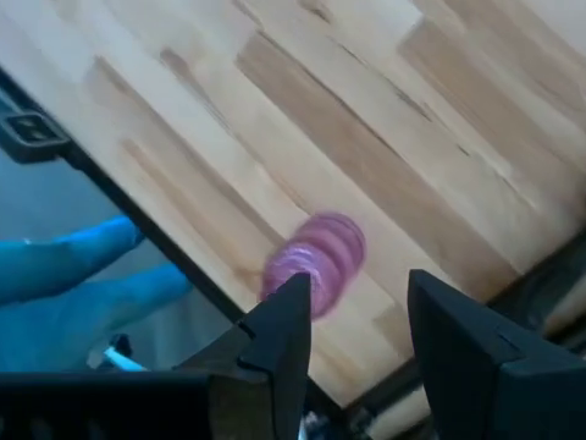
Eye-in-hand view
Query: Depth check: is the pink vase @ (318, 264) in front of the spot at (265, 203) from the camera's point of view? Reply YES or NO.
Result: YES
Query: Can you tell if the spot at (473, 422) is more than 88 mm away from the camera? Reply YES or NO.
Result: NO
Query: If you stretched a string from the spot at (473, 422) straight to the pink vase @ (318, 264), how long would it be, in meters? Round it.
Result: Close to 0.21 m.
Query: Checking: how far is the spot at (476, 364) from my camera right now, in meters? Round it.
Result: Estimated at 0.07 m.
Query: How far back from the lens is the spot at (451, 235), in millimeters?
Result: 328 mm from the camera.
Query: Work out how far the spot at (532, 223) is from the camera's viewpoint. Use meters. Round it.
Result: That's 0.30 m.
